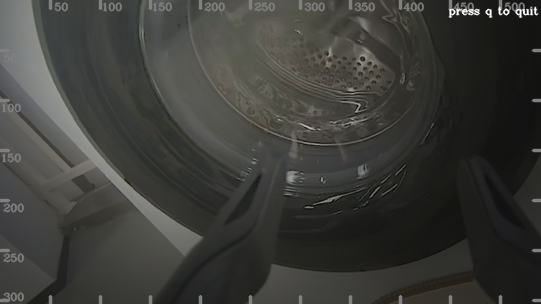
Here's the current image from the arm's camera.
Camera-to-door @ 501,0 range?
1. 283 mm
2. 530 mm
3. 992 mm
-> 1.
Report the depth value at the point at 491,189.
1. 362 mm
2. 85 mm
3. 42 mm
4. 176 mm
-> 2.
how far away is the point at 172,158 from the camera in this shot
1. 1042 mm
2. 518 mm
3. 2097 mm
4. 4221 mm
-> 2.
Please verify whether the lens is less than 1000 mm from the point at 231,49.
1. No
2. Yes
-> 2.
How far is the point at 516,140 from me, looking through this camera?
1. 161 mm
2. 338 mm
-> 2.
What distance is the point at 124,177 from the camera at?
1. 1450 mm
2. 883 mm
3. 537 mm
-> 3.
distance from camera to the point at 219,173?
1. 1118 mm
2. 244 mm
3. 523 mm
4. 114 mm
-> 3.
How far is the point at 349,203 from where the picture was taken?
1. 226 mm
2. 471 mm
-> 2.
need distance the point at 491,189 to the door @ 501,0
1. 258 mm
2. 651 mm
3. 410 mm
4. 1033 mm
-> 1.
